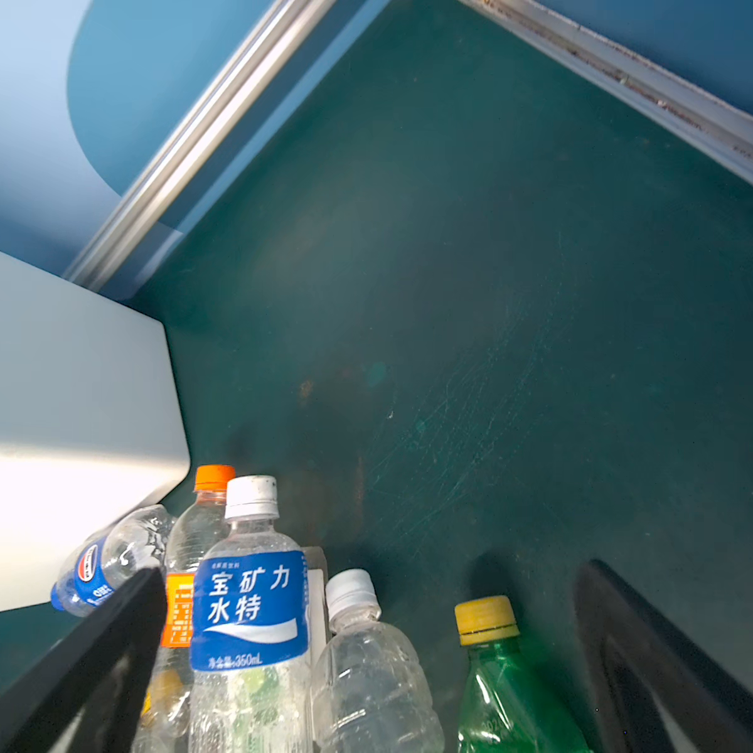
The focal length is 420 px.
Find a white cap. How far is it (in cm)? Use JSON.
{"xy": [250, 490], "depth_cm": 25.0}
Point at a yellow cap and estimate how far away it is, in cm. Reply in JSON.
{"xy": [484, 615], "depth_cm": 21.5}
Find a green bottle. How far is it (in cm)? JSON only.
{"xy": [513, 717], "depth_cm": 19.4}
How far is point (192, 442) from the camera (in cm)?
41.7
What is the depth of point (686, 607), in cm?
19.4
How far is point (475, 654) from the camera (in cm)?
21.4
